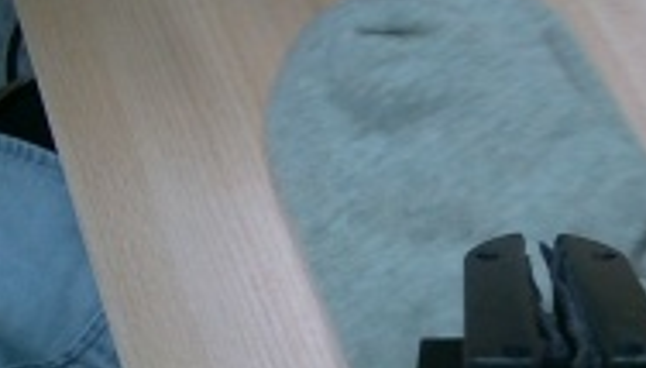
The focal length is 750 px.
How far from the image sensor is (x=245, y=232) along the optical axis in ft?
0.652

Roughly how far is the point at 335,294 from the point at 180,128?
7.2 cm

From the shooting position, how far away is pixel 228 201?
0.671 ft

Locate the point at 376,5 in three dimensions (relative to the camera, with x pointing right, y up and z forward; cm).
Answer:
(1.3, 4.2, 18.4)

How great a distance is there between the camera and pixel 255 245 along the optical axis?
0.196m

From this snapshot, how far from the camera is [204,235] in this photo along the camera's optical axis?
7.98 inches

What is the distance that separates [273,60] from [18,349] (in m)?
0.150

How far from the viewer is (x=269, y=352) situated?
0.599ft

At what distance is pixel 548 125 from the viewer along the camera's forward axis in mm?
167

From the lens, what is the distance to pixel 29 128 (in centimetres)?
32.5

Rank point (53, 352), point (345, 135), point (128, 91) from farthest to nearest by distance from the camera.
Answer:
1. point (53, 352)
2. point (128, 91)
3. point (345, 135)

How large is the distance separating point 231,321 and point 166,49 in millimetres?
87

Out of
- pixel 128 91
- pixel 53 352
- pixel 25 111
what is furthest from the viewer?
pixel 25 111

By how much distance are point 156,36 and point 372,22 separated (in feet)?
0.267

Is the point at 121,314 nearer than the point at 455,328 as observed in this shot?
No

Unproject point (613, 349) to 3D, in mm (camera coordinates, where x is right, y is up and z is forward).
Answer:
(26, -15, 63)

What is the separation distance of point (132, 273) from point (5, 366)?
9.9 cm

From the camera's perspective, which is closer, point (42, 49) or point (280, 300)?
point (280, 300)

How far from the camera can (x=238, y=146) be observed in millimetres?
210

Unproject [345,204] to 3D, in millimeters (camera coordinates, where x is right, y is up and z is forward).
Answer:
(6, -5, 178)

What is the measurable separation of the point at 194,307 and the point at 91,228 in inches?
1.62

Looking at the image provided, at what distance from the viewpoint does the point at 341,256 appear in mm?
177
